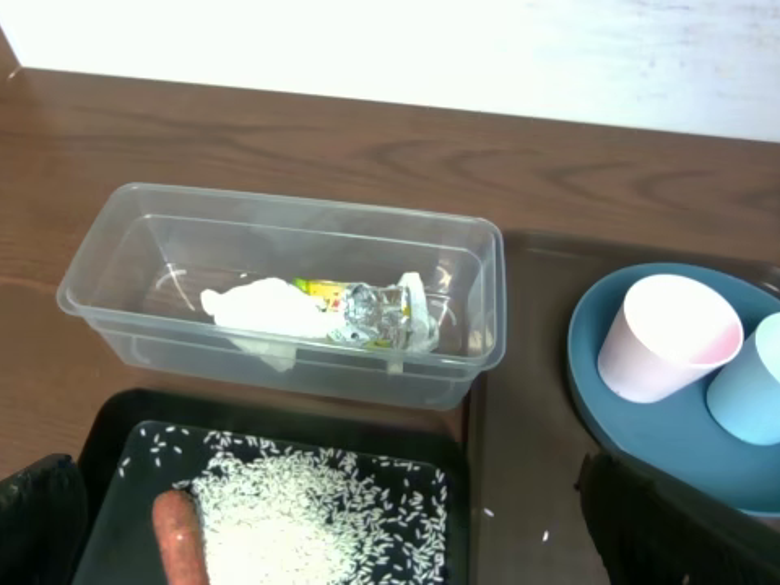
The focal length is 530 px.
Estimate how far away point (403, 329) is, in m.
0.405
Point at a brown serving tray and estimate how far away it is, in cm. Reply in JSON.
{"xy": [532, 441], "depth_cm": 40.3}
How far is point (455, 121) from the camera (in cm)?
63.4
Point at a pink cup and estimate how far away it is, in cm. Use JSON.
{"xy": [676, 330], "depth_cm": 38.0}
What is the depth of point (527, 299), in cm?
47.8
